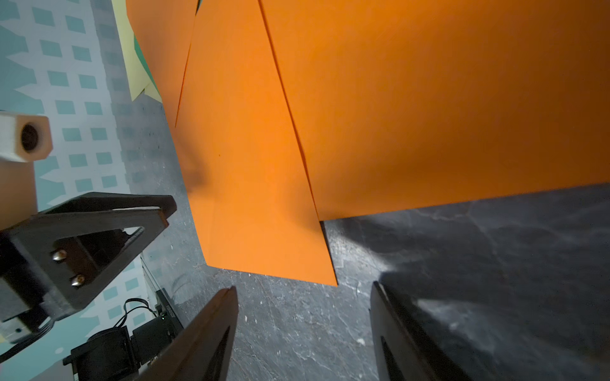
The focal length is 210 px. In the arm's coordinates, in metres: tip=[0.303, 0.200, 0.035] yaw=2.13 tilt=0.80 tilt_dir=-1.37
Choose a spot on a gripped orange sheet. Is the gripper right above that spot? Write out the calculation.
Gripped orange sheet: at (450, 101)
Where the gripper would land: (335, 279)
Error right in the picture ~ 0.041 m
Error up in the picture ~ 0.079 m
Picture right, in the arm's axes = (cos(yaw), sin(yaw)) = (cos(2.13), sin(2.13)) = (-0.531, 0.848)
Picture up, in the arm's axes = (-sin(yaw), cos(yaw)) = (-0.848, -0.531)
Move = error right * picture right + error up * picture up = 0.041 * (-0.531, 0.848) + 0.079 * (-0.848, -0.531) = (-0.089, -0.007) m
New position = tip + move = (0.303, 0.200) + (-0.089, -0.007) = (0.214, 0.193) m
Distance to move = sqrt((-0.089)**2 + (-0.007)**2) = 0.089 m
Lined up (within 0.02 m)? 0.089 >= 0.02, so no
